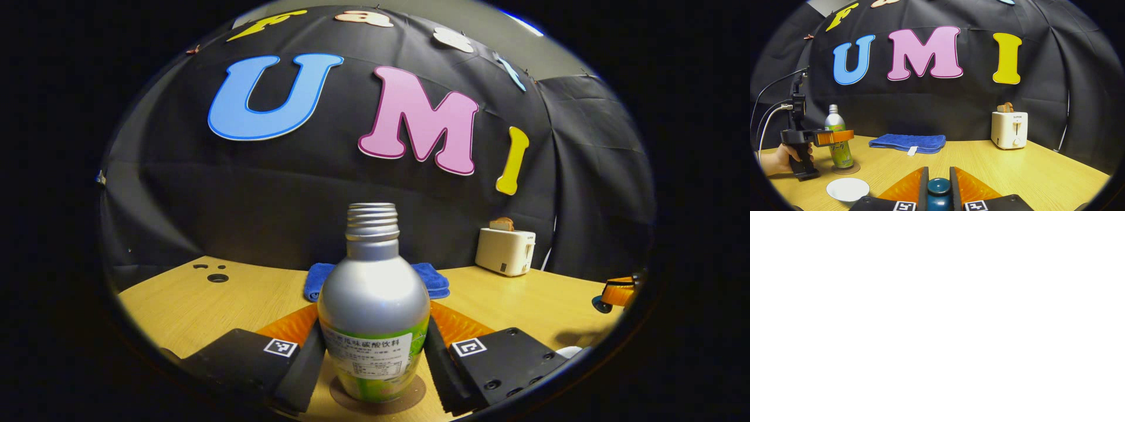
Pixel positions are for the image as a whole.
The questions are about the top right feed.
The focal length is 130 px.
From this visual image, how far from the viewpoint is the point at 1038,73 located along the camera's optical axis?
526 millimetres

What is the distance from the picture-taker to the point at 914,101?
0.653 meters

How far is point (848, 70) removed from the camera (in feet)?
2.075

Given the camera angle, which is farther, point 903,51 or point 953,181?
point 903,51

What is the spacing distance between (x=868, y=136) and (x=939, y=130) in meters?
0.458

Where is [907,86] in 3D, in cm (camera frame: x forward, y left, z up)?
(64.1, 15.3, 11.2)

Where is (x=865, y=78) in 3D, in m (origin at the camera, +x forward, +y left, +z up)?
(0.643, 0.413, 0.182)

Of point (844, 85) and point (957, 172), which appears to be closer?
point (957, 172)

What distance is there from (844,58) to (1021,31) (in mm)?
1082

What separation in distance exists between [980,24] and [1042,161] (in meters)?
0.764

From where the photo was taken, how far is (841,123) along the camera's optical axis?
0.284 meters

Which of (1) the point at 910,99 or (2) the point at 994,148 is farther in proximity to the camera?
(1) the point at 910,99

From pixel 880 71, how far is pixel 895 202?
70.3 cm

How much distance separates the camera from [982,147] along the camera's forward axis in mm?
541

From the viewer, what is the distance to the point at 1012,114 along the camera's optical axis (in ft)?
1.422

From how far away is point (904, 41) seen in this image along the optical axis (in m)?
0.597

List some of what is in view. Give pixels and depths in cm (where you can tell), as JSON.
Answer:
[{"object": "coaster", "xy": [845, 171], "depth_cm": 25.8}, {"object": "blue towel", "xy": [908, 142], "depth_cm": 58.0}, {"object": "teacup lid", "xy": [938, 195], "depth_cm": 8.6}, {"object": "white toaster", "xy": [1009, 129], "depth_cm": 43.6}, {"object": "white teacup", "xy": [848, 189]}, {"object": "wooden table", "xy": [1034, 173], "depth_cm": 22.3}]

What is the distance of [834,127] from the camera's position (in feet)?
0.853
